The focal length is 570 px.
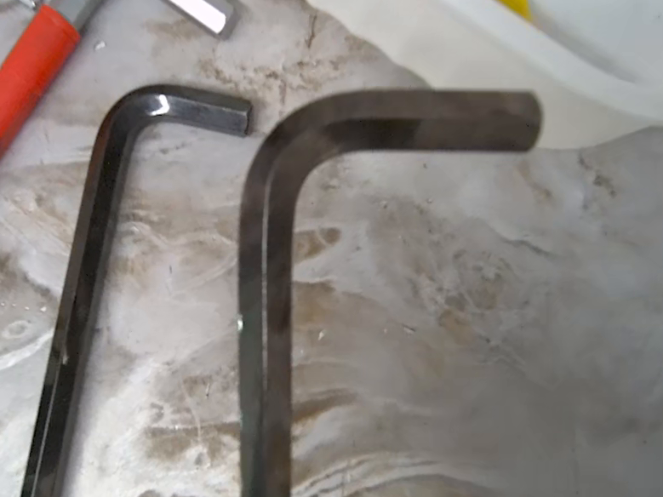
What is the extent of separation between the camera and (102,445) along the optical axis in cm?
17.4

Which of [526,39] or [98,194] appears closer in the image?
[526,39]

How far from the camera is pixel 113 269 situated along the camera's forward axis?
180mm

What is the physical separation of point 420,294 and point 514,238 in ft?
0.114

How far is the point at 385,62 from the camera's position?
195mm

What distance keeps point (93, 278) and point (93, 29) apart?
0.259 feet

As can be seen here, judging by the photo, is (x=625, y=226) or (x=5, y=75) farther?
(x=625, y=226)

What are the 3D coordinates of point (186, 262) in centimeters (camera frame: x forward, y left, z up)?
(18.3, 4.8, -0.4)

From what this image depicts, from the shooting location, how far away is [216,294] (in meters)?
0.182

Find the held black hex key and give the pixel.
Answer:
[265,309]

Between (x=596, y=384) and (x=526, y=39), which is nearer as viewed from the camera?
(x=526, y=39)

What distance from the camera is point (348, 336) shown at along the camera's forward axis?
0.185 metres

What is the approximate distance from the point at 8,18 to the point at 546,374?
0.208 m

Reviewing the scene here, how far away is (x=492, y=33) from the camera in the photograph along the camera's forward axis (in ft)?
0.433

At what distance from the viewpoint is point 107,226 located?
17.6 cm

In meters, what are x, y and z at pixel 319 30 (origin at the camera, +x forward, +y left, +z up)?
(0.194, 0.005, 0.067)

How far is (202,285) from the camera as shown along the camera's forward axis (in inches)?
7.18

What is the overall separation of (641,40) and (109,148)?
172 mm
